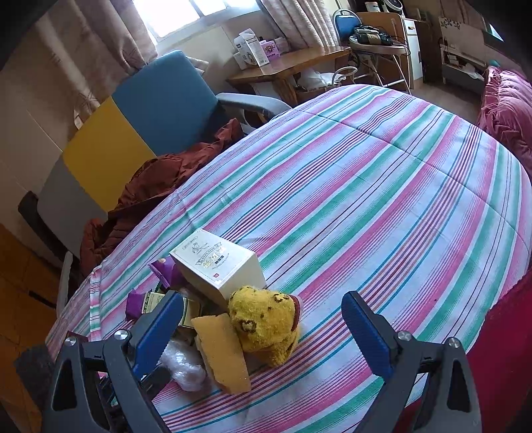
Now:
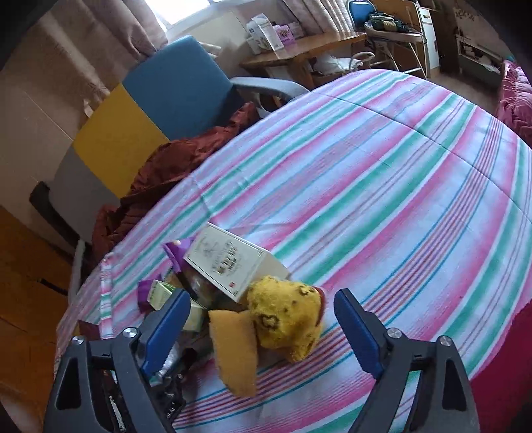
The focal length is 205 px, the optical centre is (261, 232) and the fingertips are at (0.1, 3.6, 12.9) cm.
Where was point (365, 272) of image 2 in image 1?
[340, 281]
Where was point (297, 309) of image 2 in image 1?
[272, 314]
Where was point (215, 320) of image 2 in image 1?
[200, 326]
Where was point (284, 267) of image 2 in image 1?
[263, 277]
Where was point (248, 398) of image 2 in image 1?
[234, 402]
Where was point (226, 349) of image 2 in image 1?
[210, 352]
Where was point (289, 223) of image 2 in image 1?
[267, 237]
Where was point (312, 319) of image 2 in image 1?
[287, 323]
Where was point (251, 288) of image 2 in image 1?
[231, 297]
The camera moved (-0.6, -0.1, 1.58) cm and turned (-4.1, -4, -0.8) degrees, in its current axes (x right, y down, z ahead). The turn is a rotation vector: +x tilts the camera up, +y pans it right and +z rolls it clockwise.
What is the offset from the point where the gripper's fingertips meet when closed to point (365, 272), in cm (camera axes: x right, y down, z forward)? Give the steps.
In image 1: (340, 281)
Lens distortion: too large to triangulate
Depth by eye ≈ 17.1 cm
Right of the camera ≈ 9.7 cm
Down from the camera ≈ 3.7 cm
From the fingertips = (right, down, depth) - fingertips = (9.7, 3.7, 17.1) - (0.1, 3.6, 12.9) = (9.6, 0.1, 4.2) cm
If I closed now, would that point be between the fingertips? no
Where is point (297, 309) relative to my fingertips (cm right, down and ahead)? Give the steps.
In image 1: (272, 314)
Lens distortion: too large to triangulate
Depth by eye ≈ 12.8 cm
Right of the camera ≈ 2.4 cm
Down from the camera ≈ 5.1 cm
From the fingertips = (right, down, depth) - fingertips = (2.4, 5.1, 12.8) - (0.1, 3.6, 12.9) = (2.3, 1.5, -0.1) cm
If I closed now, would that point be between the fingertips? maybe
